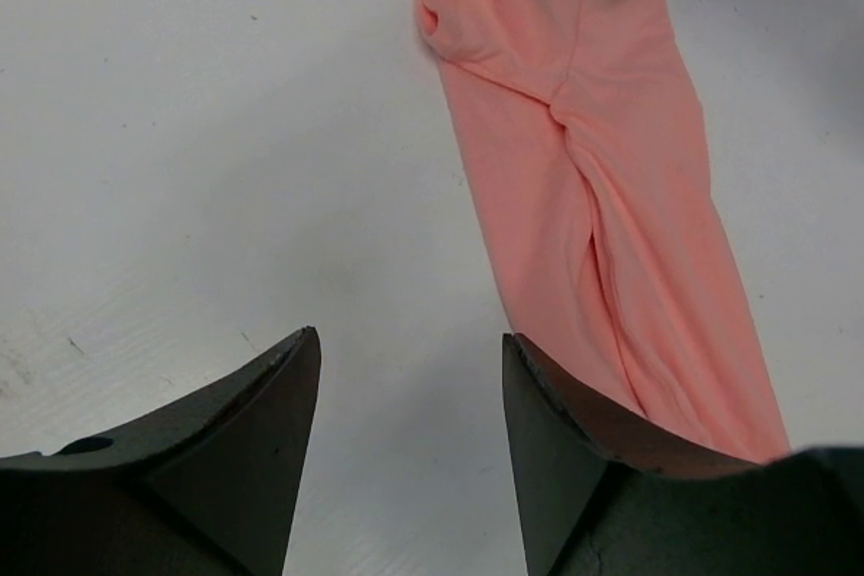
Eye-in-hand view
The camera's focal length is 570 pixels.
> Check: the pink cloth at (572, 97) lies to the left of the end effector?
No.
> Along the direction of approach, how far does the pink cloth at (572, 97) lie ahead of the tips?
0.265 m.
